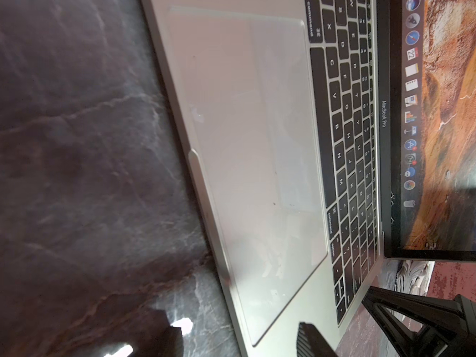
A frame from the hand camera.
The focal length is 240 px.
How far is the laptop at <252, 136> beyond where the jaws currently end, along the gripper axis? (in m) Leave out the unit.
0.047
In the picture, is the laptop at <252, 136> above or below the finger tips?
above
